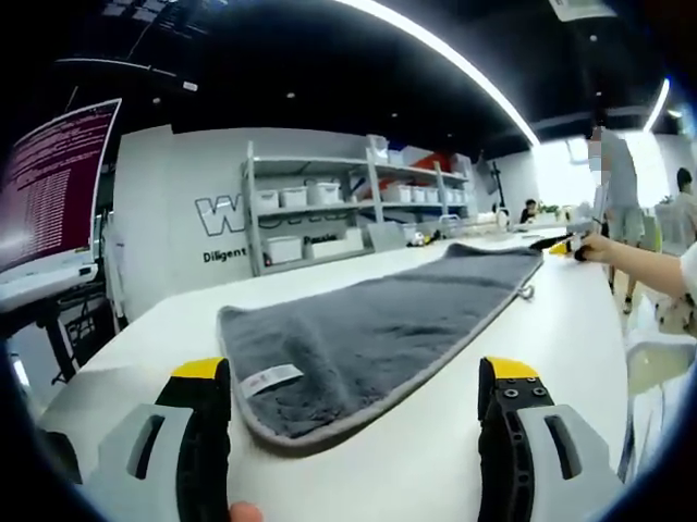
From the lens, the spot at pixel (400, 340) is about 22 cm away.
The estimated depth of the spot at pixel (243, 228) from the camera is 254 cm.
The scene depth at the spot at pixel (384, 235) is 258 cm.
